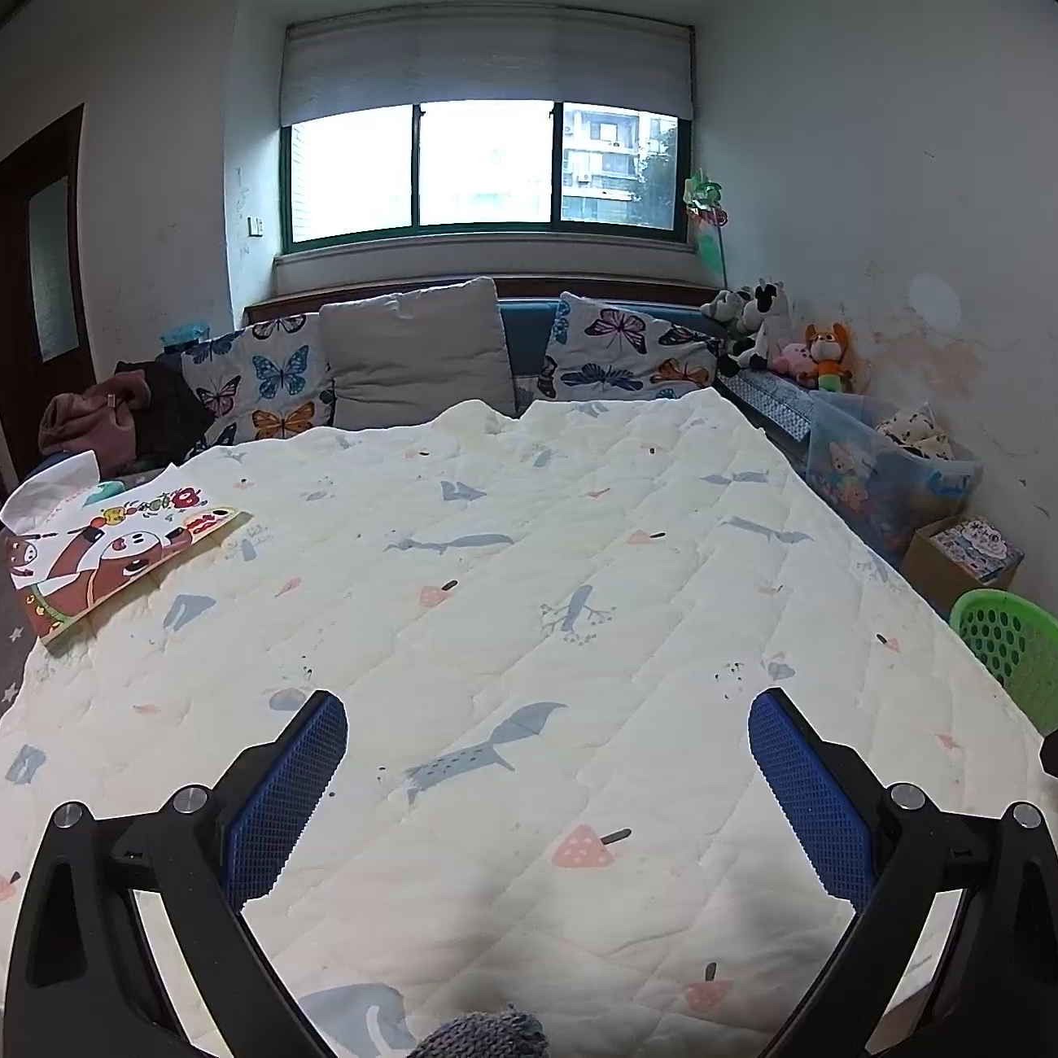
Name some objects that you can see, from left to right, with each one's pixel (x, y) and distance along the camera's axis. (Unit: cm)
butterfly print pillow: [268, 379]; 139.5 cm
grey pillow: [405, 358]; 145.7 cm
butterfly print pillow: [595, 350]; 154.6 cm
black and white plush toy: [761, 324]; 149.3 cm
orange plush toy: [828, 349]; 129.1 cm
clear plastic storage bin: [884, 491]; 92.7 cm
cardboard box: [938, 579]; 78.4 cm

